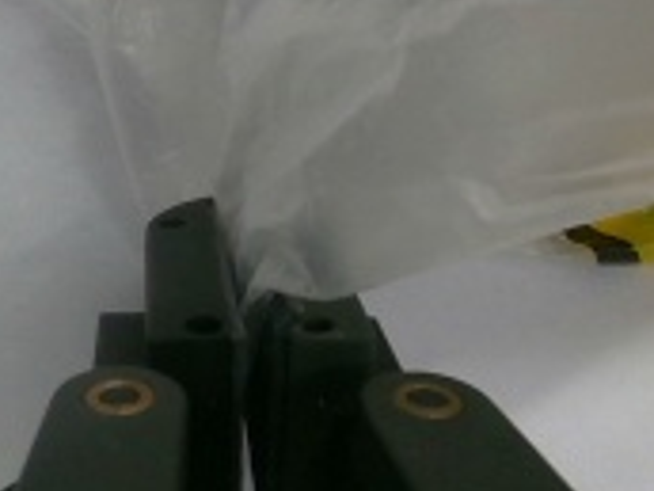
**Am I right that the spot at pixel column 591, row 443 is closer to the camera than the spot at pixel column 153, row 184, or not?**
no

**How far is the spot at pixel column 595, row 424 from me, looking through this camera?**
approximately 13.2 centimetres

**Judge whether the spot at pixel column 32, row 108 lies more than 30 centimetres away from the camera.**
no

